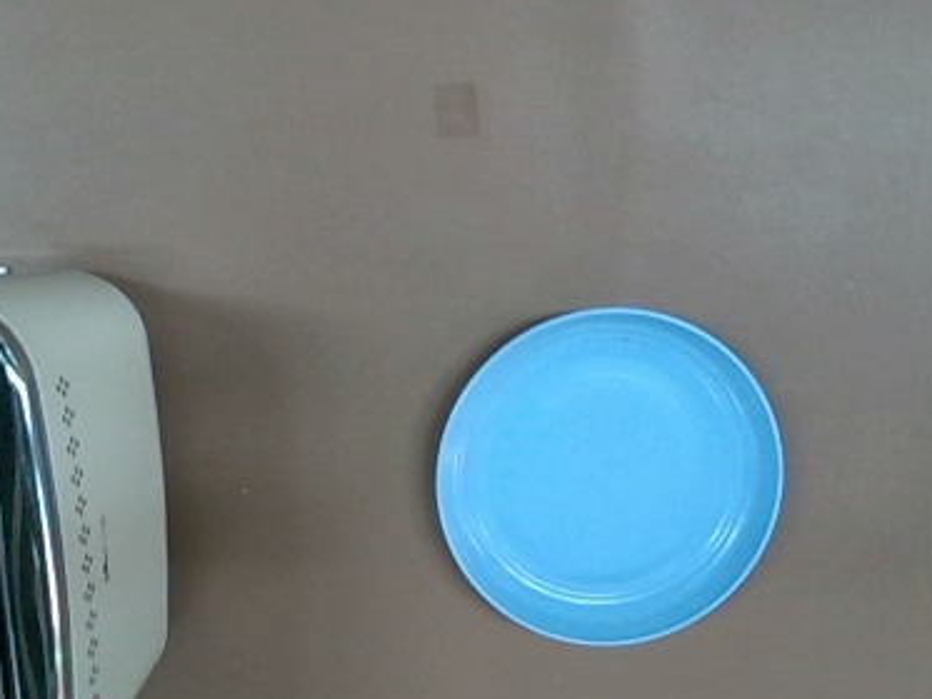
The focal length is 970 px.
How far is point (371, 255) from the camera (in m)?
0.550
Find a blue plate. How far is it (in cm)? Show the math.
Pixel: (610, 473)
Edge pixels: (487, 599), (731, 355)
Apparent size = √((731 − 487)² + (599 − 355)²) = 345 px
Actual size ≈ 19.8 cm
Distance from the camera = focal length × actual size / apparent size = 970 × 19.8 / 345 = 55.7 cm
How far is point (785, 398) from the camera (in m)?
0.569
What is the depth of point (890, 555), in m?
0.586
